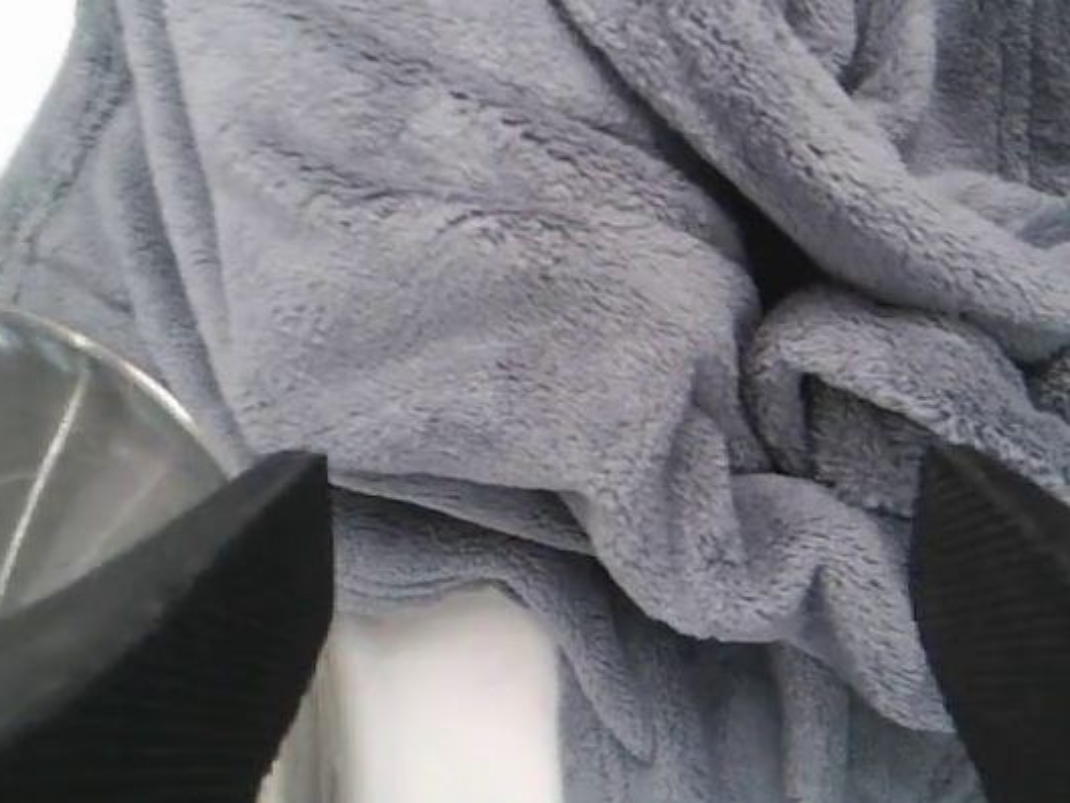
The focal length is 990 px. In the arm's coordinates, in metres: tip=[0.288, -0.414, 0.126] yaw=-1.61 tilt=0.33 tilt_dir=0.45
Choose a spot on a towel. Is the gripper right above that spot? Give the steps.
Towel: pixel (615, 199)
Where the gripper would land: (678, 445)
Gap right in the image ≈ -0.012 m
Gap up in the image ≈ 0.045 m
Image right, in the arm's axes = (cos(yaw), sin(yaw)) = (cos(-1.61), sin(-1.61)) = (-0.039, -0.999)
Image up, in the arm's axes = (-sin(yaw), cos(yaw)) = (0.999, -0.039)
Move = gap right × image right + gap up × image up = -0.012 × (-0.039, -0.999) + 0.045 × (0.999, -0.039) = (0.045, 0.010) m
Goal = tip + move = (0.288, -0.414) + (0.045, 0.010) = (0.333, -0.404) m
Distance to move = √(0.045² + 0.010²) = 0.046 m
Lined up (within 0.02 m)? 0.046 ≥ 0.02, so no
